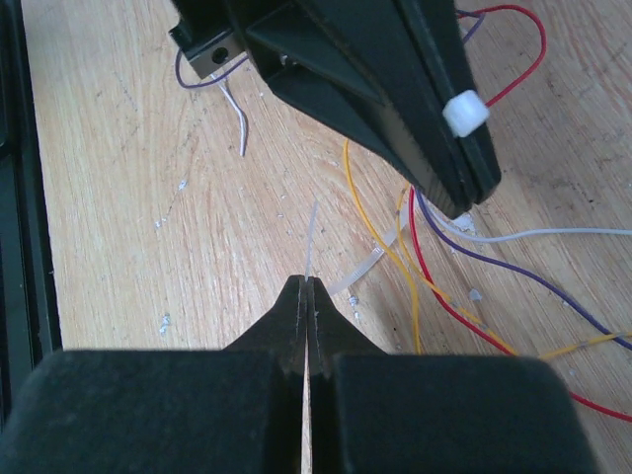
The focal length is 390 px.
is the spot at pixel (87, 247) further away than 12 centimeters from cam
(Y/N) Y
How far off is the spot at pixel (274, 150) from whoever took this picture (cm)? about 22.8 centimeters
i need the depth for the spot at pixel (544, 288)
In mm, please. about 162 millimeters
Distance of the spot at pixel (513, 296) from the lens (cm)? about 16.5 centimeters
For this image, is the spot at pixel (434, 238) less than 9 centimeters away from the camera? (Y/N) N
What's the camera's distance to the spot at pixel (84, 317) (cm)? about 24.5 centimeters
